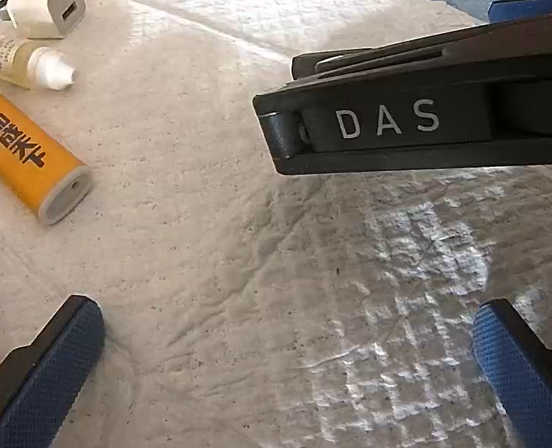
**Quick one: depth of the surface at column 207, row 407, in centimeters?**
11.3 centimeters

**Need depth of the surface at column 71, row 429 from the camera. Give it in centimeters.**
10.8 centimeters

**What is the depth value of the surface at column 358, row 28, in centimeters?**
19.0 centimeters

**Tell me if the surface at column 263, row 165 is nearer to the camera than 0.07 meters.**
no

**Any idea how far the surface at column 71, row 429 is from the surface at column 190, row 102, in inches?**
4.9 inches

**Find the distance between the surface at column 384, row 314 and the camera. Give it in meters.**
0.125 meters

